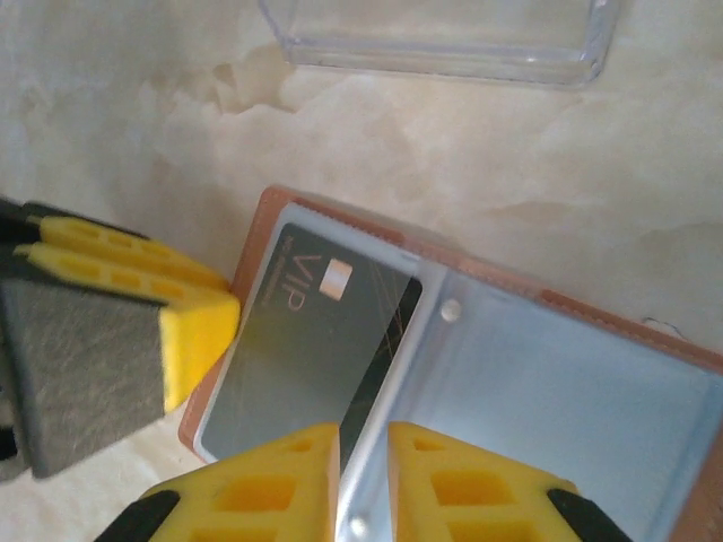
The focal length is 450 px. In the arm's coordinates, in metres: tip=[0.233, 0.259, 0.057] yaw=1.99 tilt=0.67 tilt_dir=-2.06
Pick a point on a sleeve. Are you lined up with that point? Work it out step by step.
Sleeve: at (542, 395)
Spot straight below the gripper: (421, 406)
Error right in the image: about 0.032 m
Error up in the image: about 0.005 m
Image right, in the arm's axes = (cos(yaw), sin(yaw)) = (cos(1.99), sin(1.99)) = (-0.407, 0.913)
Image up, in the arm's axes = (-sin(yaw), cos(yaw)) = (-0.913, -0.407)
Move = error right * image right + error up * image up = 0.032 * (-0.407, 0.913) + 0.005 * (-0.913, -0.407) = (-0.018, 0.027) m
Target = tip + move = (0.233, 0.259) + (-0.018, 0.027) = (0.215, 0.286) m
Length of the move = sqrt((-0.018)^2 + 0.027^2) = 0.032 m
Lined up (within 0.02 m)? 0.032 >= 0.02, so no
